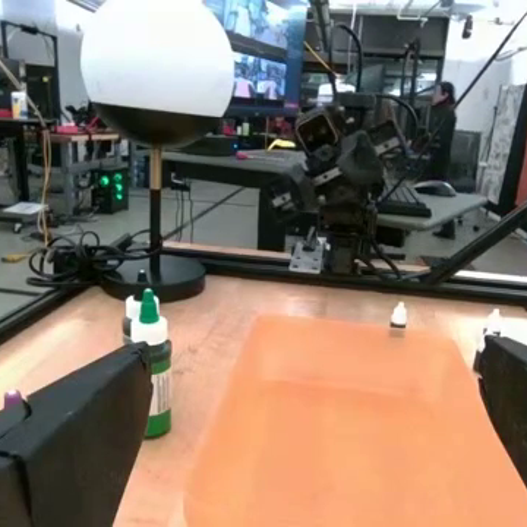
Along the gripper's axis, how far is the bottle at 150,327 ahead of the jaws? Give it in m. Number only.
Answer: 0.224
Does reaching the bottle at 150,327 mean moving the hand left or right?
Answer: left
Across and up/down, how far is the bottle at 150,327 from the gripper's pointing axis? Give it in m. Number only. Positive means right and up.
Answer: -0.100, -0.108
